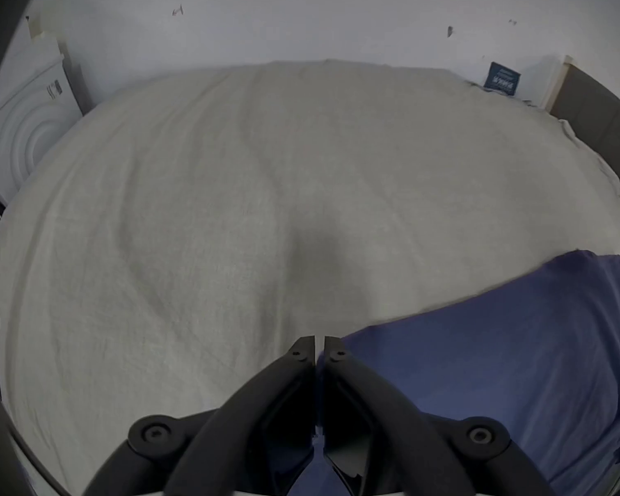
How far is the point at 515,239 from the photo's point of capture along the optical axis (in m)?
0.206

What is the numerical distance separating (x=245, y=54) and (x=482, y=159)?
0.835 m

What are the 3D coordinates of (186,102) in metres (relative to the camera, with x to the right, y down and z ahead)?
(-0.281, -0.320, 0.406)

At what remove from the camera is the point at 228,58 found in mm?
639

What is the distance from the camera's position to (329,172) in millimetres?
254

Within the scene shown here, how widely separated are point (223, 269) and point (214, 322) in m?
0.047

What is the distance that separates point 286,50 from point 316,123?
60.1 cm

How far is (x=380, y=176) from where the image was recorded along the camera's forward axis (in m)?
0.253

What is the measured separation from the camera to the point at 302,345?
0.332 feet

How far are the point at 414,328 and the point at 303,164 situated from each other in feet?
0.686

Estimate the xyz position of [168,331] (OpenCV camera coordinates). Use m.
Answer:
(-0.119, 0.071, 0.165)

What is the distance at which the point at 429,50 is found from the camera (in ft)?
1.843

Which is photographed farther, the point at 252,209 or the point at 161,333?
the point at 252,209

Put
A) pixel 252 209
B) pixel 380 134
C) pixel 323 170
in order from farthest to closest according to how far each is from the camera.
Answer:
1. pixel 380 134
2. pixel 323 170
3. pixel 252 209

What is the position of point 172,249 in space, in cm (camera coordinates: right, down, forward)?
(-13.6, 0.3, 20.5)

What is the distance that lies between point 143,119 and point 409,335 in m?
0.615

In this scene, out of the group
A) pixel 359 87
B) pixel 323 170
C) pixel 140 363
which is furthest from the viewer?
pixel 359 87

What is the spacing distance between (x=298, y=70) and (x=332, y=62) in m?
0.157

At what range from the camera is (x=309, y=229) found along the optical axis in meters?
0.214

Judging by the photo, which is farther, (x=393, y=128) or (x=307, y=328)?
(x=393, y=128)

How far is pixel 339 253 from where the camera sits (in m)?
0.201

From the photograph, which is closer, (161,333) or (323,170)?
(161,333)

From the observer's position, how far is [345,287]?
185mm
